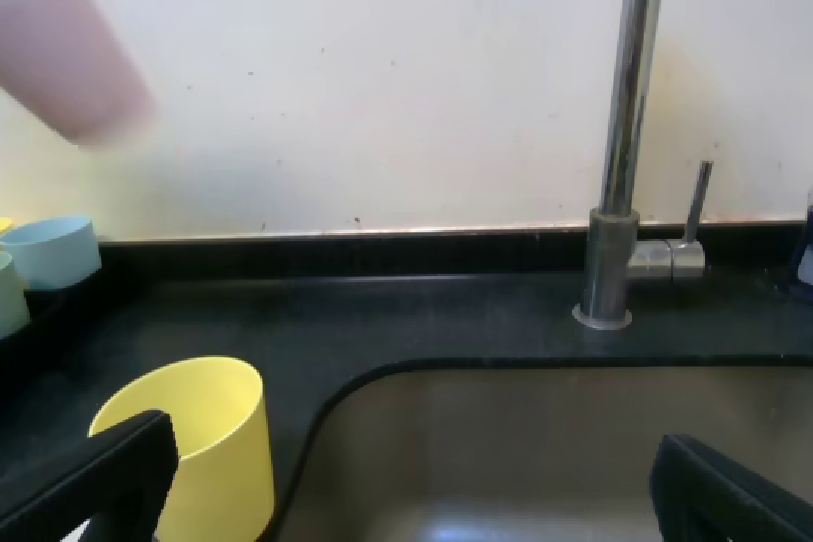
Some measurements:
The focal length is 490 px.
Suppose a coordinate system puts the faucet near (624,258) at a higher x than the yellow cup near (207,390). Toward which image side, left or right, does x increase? right
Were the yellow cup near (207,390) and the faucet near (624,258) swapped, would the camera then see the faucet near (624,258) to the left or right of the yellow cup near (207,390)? left
